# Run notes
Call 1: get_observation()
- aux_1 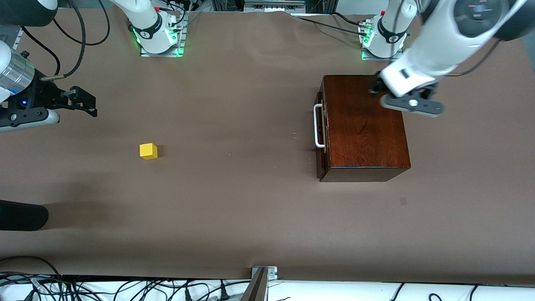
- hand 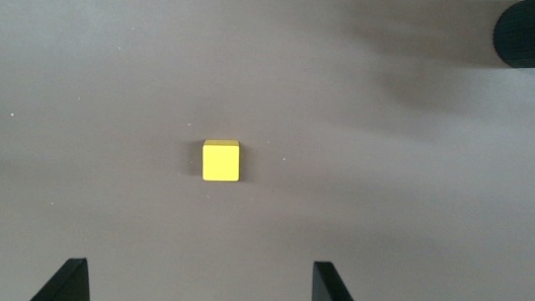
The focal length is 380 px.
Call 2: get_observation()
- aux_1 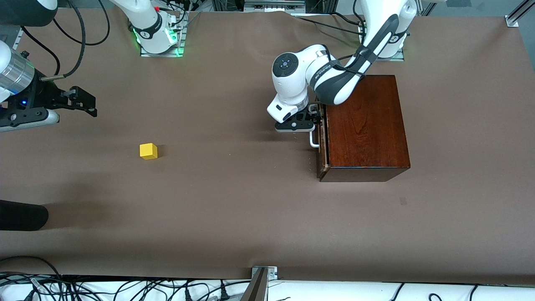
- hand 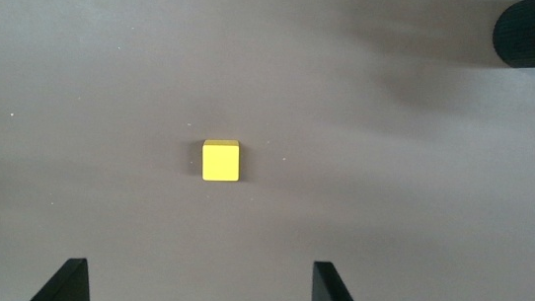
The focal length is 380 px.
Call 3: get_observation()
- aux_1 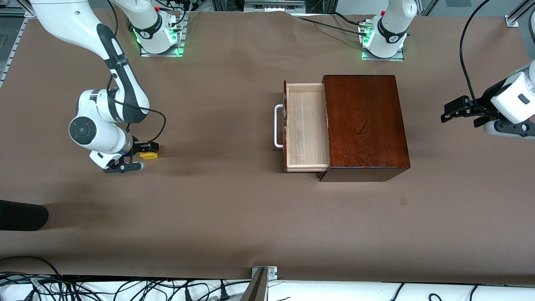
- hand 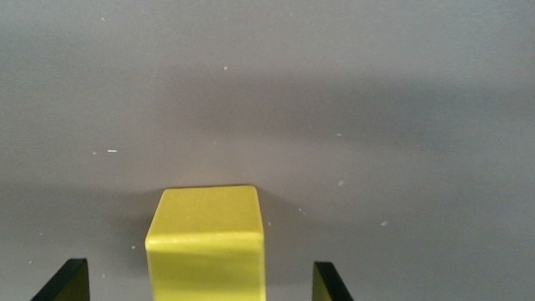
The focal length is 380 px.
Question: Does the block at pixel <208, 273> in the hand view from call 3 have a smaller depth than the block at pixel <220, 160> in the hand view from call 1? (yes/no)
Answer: yes

